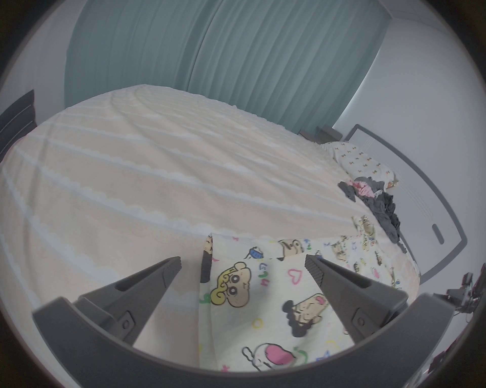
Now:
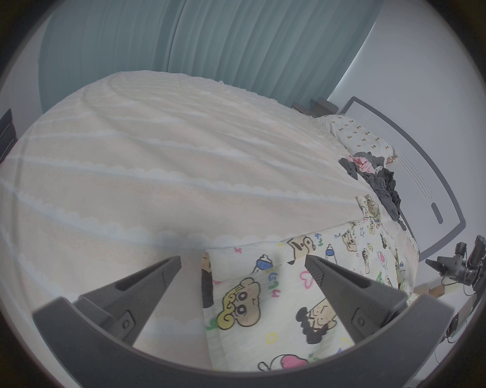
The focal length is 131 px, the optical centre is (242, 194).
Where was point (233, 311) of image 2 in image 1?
[225, 290]
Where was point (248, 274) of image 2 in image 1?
[241, 259]
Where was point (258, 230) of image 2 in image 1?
[253, 229]
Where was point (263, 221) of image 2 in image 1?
[258, 223]
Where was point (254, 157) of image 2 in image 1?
[256, 173]
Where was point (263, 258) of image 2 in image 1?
[256, 248]
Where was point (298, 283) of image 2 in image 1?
[286, 278]
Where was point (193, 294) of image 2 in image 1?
[194, 269]
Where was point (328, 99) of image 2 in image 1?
[333, 127]
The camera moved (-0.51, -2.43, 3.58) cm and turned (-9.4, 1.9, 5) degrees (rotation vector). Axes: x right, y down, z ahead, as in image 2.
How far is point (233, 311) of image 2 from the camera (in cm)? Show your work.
Same point in image 1: (225, 290)
Lens distortion: too large to triangulate
Estimated depth ≈ 8.8 cm
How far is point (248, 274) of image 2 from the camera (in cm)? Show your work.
Same point in image 1: (241, 259)
Lens distortion: too large to triangulate
Estimated depth ≈ 11.2 cm
